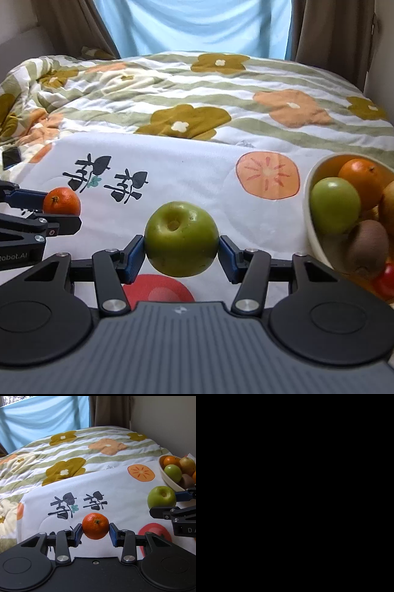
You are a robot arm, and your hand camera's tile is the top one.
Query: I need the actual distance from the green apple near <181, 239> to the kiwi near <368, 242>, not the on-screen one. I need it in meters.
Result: About 0.168 meters
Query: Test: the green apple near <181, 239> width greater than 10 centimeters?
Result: No
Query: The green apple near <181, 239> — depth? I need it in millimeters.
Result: About 116 millimeters
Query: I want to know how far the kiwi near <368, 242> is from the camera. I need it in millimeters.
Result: About 142 millimeters
